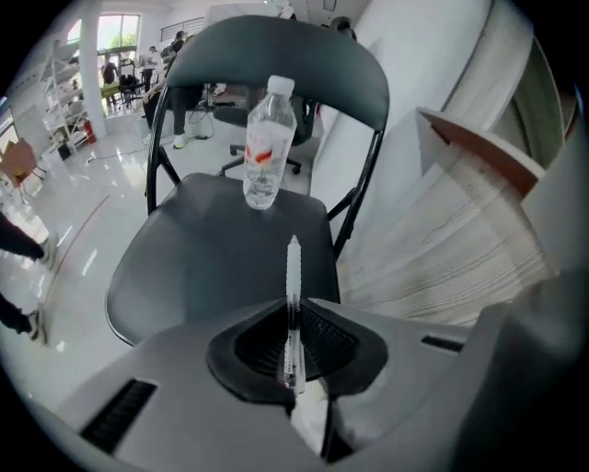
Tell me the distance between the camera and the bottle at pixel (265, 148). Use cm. 18 cm
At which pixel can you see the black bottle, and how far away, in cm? No black bottle in view, so I can't say.
